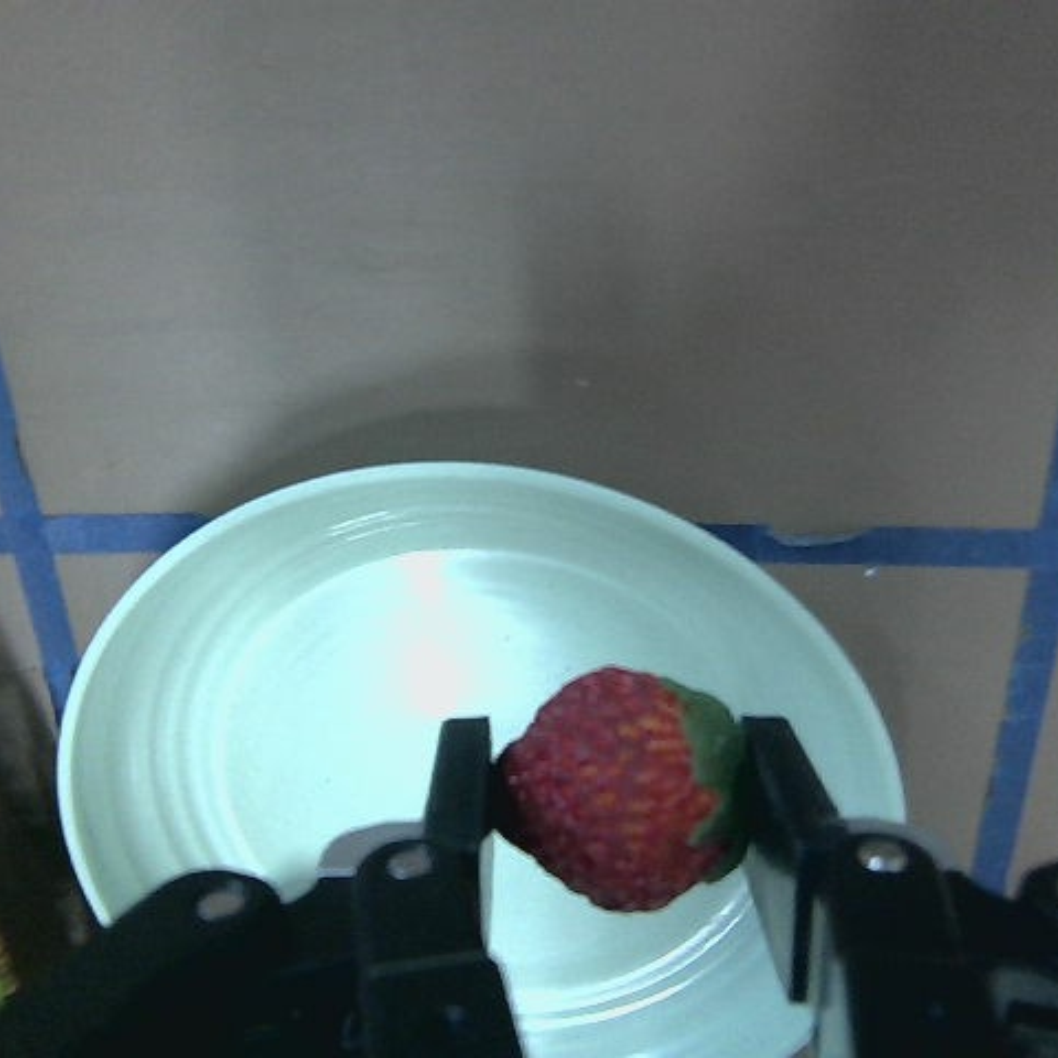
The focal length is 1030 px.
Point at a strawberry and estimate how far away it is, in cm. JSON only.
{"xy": [618, 781], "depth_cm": 13.9}
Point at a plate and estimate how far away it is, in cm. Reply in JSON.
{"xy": [265, 693], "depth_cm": 24.8}
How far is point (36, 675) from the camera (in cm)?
25.9
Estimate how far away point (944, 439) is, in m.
0.22
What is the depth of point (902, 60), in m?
0.19
